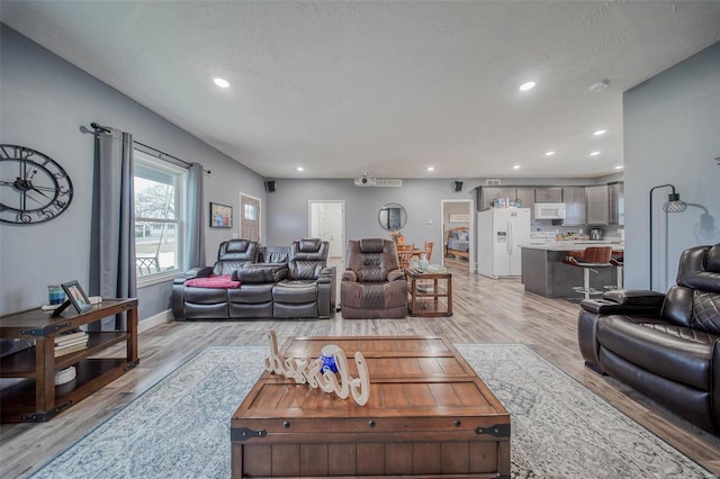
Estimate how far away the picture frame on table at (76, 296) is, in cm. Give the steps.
Opposite edges: (67, 281), (86, 311)
Physical size ≈ 25.5 cm
Apparent size = √((86 - 67)² + (311 - 281)²) = 36 px
Focal length ≈ 270 px
Distance = focal length × physical size / apparent size = 270 × 25.5 / 36 = 191.2 cm
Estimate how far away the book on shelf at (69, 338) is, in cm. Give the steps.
Opposite edges: (54, 340), (88, 335)
Physical size ≈ 24.4 cm
Apparent size = √((88 - 54)² + (340 - 335)²) = 34 px
Distance = focal length × physical size / apparent size = 270 × 24.4 / 34 = 193.8 cm
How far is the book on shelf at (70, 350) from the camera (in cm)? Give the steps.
Opposite edges: (54, 352), (87, 346)
Physical size ≈ 23.7 cm
Apparent size = √((87 - 54)² + (352 - 346)²) = 34 px
Distance = focal length × physical size / apparent size = 270 × 23.7 / 34 = 188.2 cm
